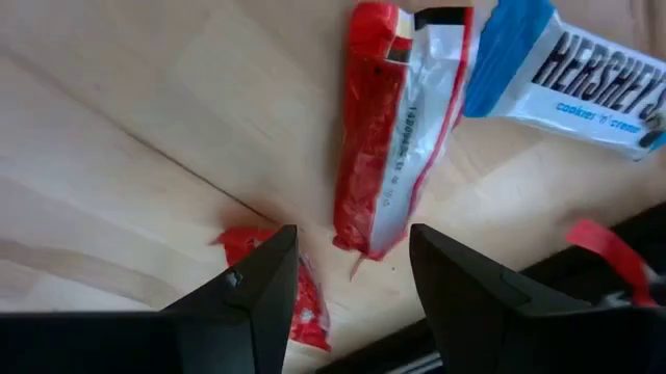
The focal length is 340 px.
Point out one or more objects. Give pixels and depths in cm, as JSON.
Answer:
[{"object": "red candy", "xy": [387, 145], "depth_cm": 9.6}, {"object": "blue-and-white bar", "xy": [567, 72], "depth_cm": 9.4}]

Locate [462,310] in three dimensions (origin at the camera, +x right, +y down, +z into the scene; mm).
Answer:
(29, 28, 75)

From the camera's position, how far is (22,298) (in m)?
0.150

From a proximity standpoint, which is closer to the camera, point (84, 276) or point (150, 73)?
point (150, 73)

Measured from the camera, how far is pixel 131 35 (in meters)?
0.084

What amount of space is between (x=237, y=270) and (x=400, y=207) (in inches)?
2.30

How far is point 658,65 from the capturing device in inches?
3.91

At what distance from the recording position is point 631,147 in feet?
0.391

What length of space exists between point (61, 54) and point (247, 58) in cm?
4.6

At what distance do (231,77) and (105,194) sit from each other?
0.065m

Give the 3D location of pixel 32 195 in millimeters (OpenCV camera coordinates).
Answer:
(-102, 3, 113)

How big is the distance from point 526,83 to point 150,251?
0.487ft

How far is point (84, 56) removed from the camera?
86mm

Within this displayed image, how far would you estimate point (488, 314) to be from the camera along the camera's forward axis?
0.216 ft

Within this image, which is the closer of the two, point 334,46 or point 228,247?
point 334,46

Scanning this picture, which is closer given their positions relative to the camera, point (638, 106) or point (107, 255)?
point (638, 106)

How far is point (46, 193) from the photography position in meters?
0.113

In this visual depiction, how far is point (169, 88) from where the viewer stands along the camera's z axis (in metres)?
0.094
